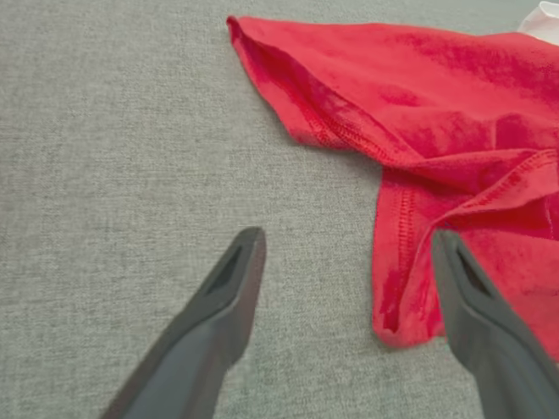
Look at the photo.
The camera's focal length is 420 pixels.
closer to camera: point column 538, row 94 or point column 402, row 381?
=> point column 402, row 381
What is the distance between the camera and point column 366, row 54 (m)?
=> 0.27 meters
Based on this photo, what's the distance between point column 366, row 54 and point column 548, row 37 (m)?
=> 0.15 meters
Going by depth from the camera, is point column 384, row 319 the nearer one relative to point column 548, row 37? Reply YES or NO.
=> YES
